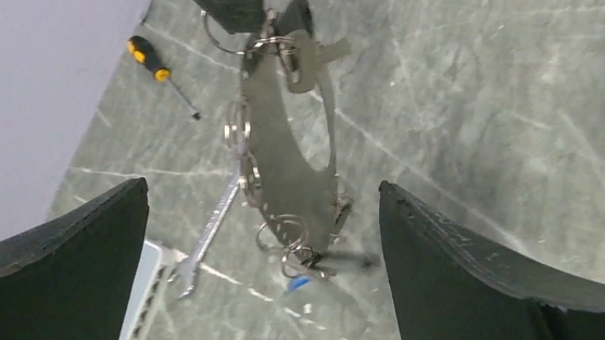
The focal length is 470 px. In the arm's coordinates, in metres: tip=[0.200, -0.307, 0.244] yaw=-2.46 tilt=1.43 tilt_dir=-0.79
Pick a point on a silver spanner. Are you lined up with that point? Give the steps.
Silver spanner: at (188, 267)
Going straight down, the gripper lands at: (459, 303)
Error right in the image: about -0.253 m
Error up in the image: about 0.055 m
Image right, in the arm's axes = (cos(yaw), sin(yaw)) = (cos(-2.46), sin(-2.46)) = (-0.777, -0.630)
Image up, in the arm's axes = (-sin(yaw), cos(yaw)) = (0.630, -0.777)
Move = error right * image right + error up * image up = -0.253 * (-0.777, -0.630) + 0.055 * (0.630, -0.777) = (0.231, 0.117) m
Goal = tip + move = (0.200, -0.307) + (0.231, 0.117) = (0.431, -0.190) m
Distance to move = sqrt(0.231^2 + 0.117^2) = 0.259 m
Lined up (within 0.02 m)? 0.259 >= 0.02, so no
